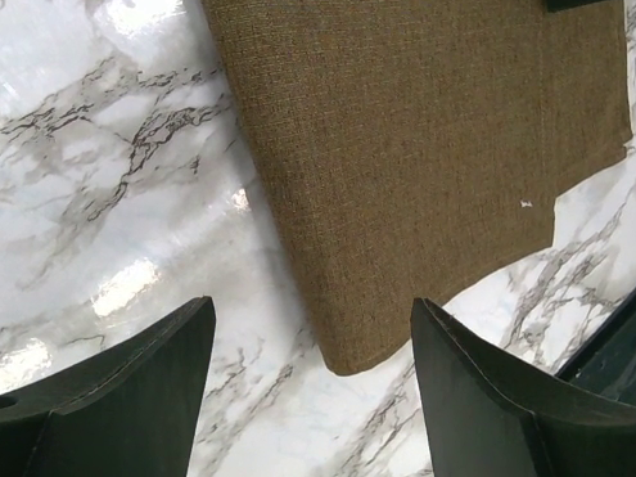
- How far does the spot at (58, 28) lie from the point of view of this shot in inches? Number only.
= 7.3
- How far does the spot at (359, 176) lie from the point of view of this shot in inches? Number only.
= 10.1
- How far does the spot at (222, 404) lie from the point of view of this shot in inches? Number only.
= 9.9
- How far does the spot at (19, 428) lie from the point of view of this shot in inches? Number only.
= 2.3
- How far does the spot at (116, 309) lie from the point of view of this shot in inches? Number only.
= 8.5
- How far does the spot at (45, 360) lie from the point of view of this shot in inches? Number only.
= 8.2
